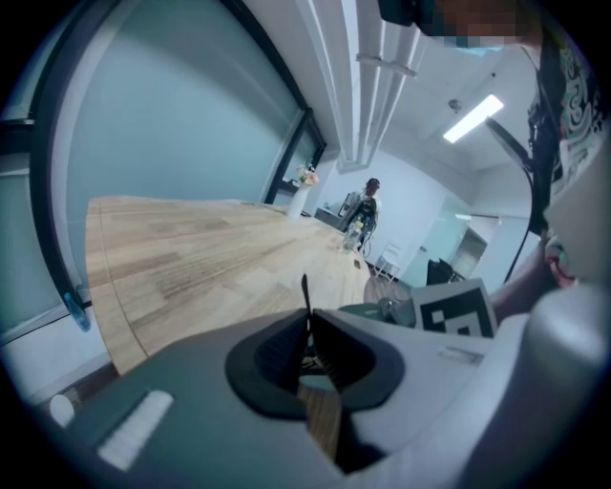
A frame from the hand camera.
Query: Range to the wooden table @ (191, 257)? Answer in m. Tell me briefly.
Result: Approximately 0.23 meters.
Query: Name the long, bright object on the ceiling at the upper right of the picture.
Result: A ceiling light
Query: From where this photo was taken, how far away is the surface at (340, 206)? Answer in m. Tell me briefly.
Result: The camera is 3.42 meters from the surface at (340, 206).
Query: Estimate the true distance between the surface at (348, 248) and the wooden table @ (191, 257). Answer in m. Tell me briefly.
Result: They're about 0.67 meters apart.
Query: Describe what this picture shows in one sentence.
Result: A fisheye view over a gripper shows a light wooden table in a bright room, with a vase of flowers on it and a person in the background.
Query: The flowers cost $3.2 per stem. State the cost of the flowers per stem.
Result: The flowers cost $3.2 per stem.
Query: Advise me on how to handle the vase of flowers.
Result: Grip the vase gently and keep it upright.
Query: Depth-wise, which is further back, the surface at (398, 179) or the surface at (348, 248)? Tell me briefly.
Result: I think the surface at (398, 179).
